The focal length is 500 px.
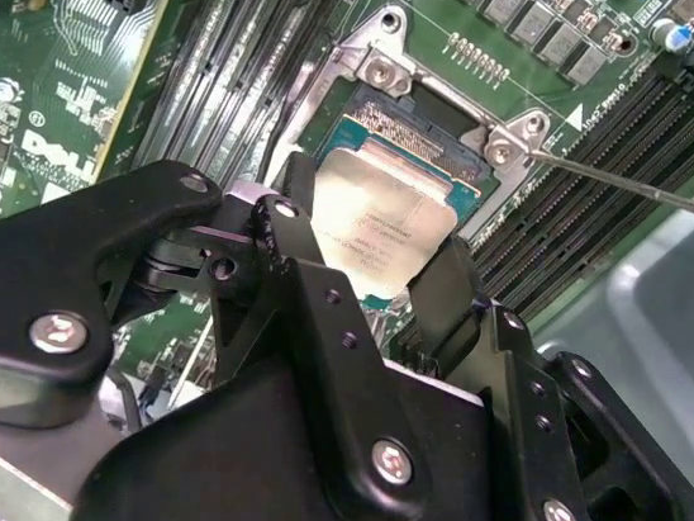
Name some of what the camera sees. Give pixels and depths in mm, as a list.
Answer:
- thin metal lever (633, 185): 120 mm
- cpu (380, 217): 145 mm
- socket (409, 136): 159 mm

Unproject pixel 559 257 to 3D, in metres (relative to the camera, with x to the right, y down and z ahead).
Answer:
(0.079, -0.001, 0.187)

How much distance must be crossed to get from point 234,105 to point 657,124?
0.13 meters

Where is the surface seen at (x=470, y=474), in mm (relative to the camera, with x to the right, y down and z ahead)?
(19, 32, 77)

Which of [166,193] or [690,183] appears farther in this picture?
[690,183]

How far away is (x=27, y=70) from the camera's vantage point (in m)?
0.16

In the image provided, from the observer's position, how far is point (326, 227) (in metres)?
0.15

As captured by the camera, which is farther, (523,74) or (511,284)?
(511,284)

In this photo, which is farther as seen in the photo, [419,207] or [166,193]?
[419,207]

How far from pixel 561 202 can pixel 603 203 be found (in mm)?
14

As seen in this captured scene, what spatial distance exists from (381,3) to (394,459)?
127 mm

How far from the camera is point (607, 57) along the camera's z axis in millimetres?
144

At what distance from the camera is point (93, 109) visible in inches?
6.41

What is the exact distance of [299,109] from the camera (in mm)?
159

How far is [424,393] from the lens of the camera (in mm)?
88

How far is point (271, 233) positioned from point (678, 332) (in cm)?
13.8

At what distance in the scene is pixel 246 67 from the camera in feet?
0.50

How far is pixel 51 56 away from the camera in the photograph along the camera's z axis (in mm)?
153
